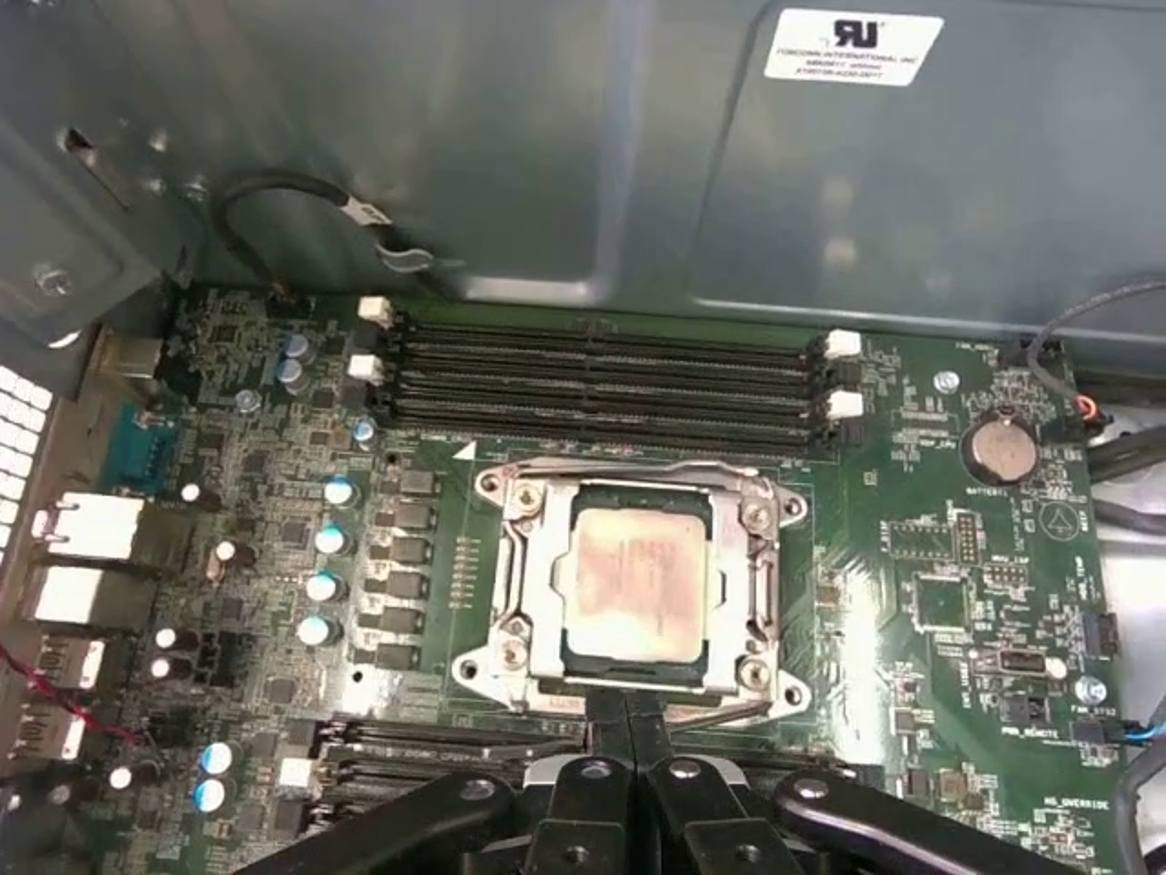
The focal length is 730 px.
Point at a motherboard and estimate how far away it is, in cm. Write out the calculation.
Location: (467, 514)
Edge pixels: (163, 581), (1099, 581)
Apparent size = 1099 - 163 = 936 px
Real size ≈ 28.5 cm
Depth = focal length * real size / apparent size = 730 * 28.5 / 936 = 22.2 cm
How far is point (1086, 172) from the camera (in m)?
0.168
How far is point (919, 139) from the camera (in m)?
0.162
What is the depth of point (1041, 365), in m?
0.238
